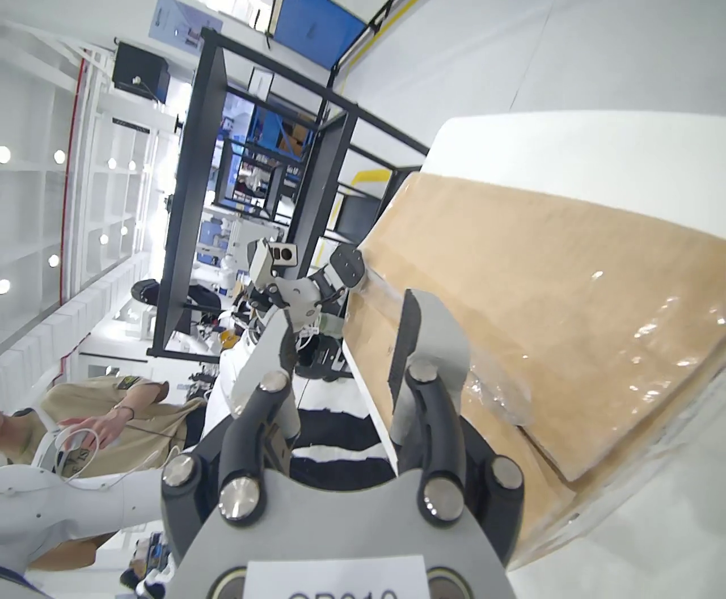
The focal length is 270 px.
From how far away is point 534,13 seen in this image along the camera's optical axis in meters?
1.16

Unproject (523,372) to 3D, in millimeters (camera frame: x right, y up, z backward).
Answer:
(98, -48, -158)

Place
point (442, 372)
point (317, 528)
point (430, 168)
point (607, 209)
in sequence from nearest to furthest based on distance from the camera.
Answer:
point (317, 528) → point (442, 372) → point (607, 209) → point (430, 168)

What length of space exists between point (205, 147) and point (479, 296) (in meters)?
0.78

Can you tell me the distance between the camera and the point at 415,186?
12.42 inches

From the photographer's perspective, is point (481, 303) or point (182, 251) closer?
point (481, 303)

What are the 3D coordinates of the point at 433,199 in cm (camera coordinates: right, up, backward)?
(8.0, 9.4, -28.1)

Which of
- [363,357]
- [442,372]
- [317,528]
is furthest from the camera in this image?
[363,357]

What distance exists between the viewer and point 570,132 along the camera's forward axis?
0.32 metres

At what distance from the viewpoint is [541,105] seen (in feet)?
3.41

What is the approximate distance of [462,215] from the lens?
238mm

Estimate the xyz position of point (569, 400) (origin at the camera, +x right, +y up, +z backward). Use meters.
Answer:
(0.109, -0.056, -0.134)

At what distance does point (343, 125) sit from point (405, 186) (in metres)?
0.48

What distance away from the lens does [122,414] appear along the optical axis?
71.2cm

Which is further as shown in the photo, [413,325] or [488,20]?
[488,20]

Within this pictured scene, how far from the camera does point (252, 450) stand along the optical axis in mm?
64

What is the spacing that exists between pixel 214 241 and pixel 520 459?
139.17 inches

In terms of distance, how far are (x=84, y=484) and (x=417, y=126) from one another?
84.72 inches

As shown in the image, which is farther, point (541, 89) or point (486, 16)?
point (486, 16)

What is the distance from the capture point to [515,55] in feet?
4.00

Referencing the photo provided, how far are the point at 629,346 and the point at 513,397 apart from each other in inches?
2.53

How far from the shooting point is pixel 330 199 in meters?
0.73

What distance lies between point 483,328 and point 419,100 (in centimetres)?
217.9
